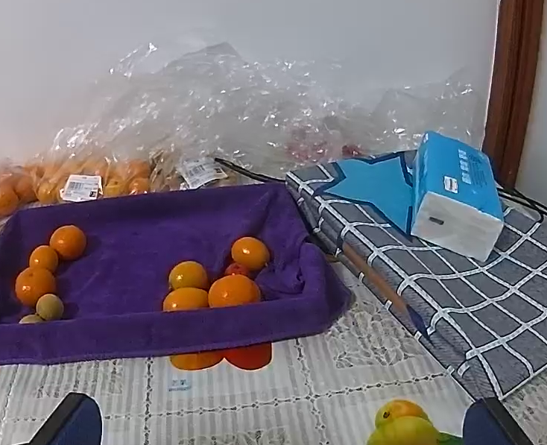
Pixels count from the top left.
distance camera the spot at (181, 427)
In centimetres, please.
29.6
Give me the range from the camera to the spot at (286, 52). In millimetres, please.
628
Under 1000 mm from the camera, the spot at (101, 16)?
Yep
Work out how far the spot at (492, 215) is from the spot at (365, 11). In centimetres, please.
36.8
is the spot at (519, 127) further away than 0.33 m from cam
Yep
